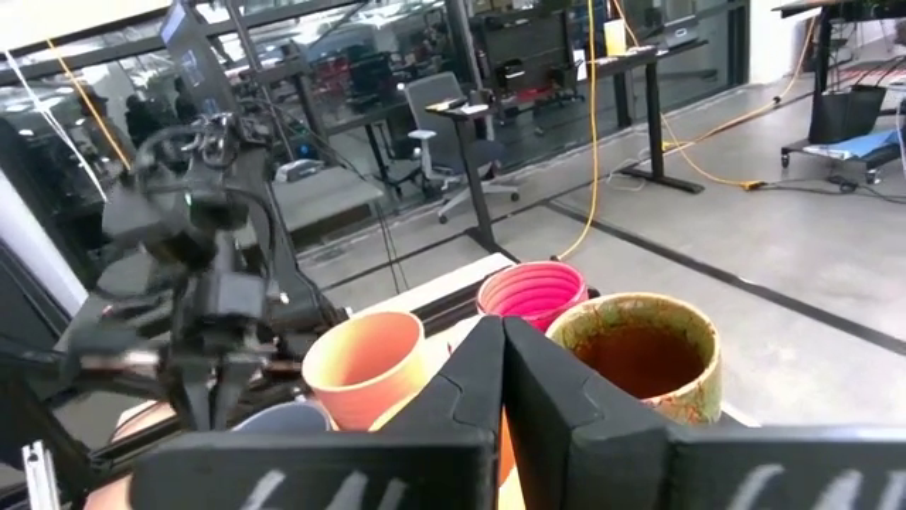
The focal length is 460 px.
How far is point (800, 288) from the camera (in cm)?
203.2
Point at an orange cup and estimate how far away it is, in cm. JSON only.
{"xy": [360, 363], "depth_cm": 35.8}
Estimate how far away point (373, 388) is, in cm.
28.5
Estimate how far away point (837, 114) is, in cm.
283.3
